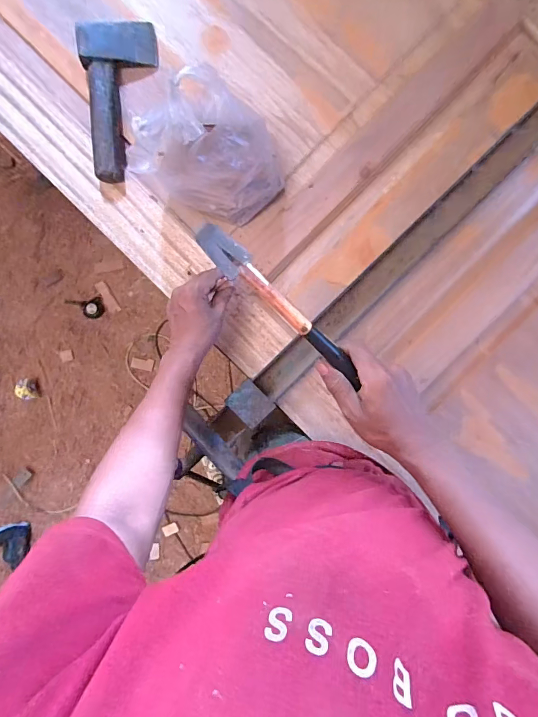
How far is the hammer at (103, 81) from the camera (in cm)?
61.1
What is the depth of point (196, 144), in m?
0.470
